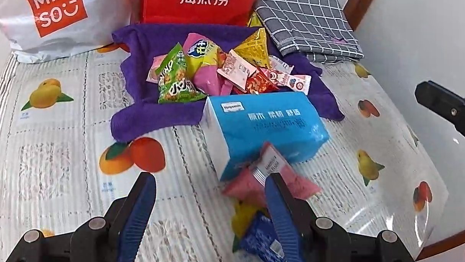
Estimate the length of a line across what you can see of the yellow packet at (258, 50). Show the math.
Real size: about 5.7 cm
Edges: (248, 37), (268, 63)
Size in pixels = sqrt((268 - 248)^2 + (63 - 37)^2) = 33 px
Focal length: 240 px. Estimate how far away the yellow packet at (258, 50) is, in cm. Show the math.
Depth = focal length * real size / size in pixels = 240 * 5.7 / 33 = 41.5 cm
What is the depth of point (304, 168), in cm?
31.7
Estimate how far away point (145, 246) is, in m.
0.213
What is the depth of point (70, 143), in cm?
26.7
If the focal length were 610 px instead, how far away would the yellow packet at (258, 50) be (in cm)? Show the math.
Depth = focal length * real size / size in pixels = 610 * 5.7 / 33 = 105.4 cm
